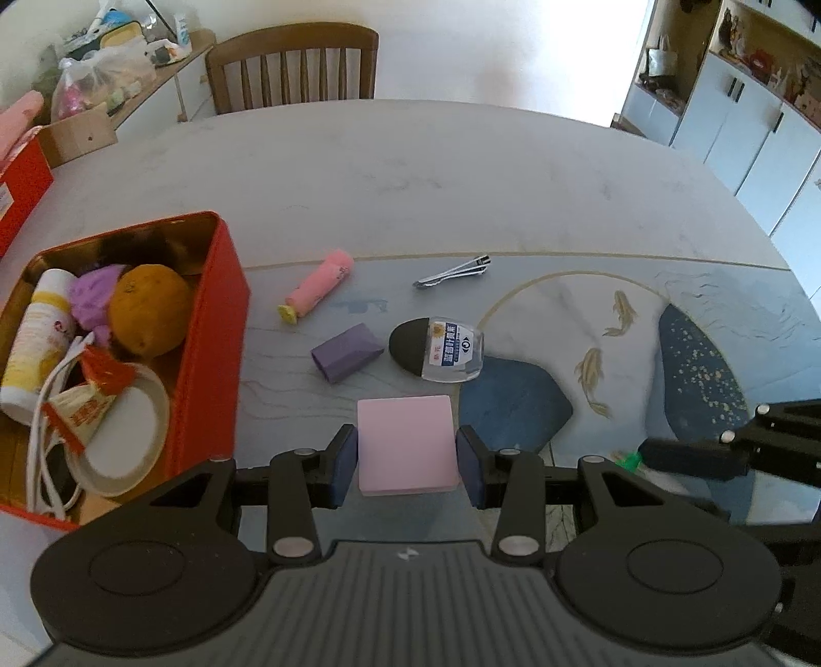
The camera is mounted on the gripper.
In a mirror-image copy of this picture, where would the orange packet at (112, 376) be relative to the purple toy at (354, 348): left or right? right
Between the orange packet at (112, 376) and the image centre, which has the smaller pixel x-coordinate, the object or the centre? the object
